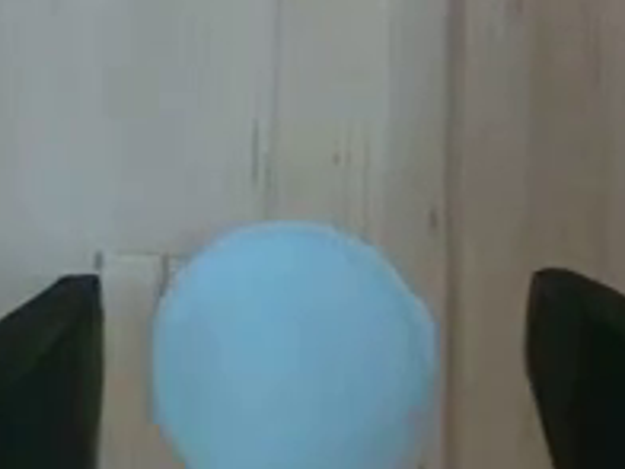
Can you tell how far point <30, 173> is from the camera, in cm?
15.7
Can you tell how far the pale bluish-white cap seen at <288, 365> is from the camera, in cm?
9.6
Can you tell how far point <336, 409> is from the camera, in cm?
9.6
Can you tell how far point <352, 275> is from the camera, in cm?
9.6
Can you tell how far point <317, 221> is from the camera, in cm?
15.8
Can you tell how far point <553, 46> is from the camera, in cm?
15.8
